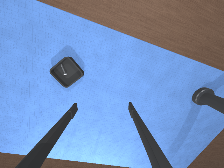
does the surface at x=4, y=140 sit further than 20 centimeters away from the lens
Return a boolean.
true

does the bolt seen at x=63, y=70 sit further than 20 centimeters away from the lens
Return a boolean.
true

does the surface at x=177, y=66 sit further than 80 centimeters away from the lens
Return a boolean.
false

does the surface at x=13, y=107 sit further than 20 centimeters away from the lens
Return a boolean.
true

does the surface at x=112, y=19 sit further than 66 centimeters away from the lens
Return a boolean.
true

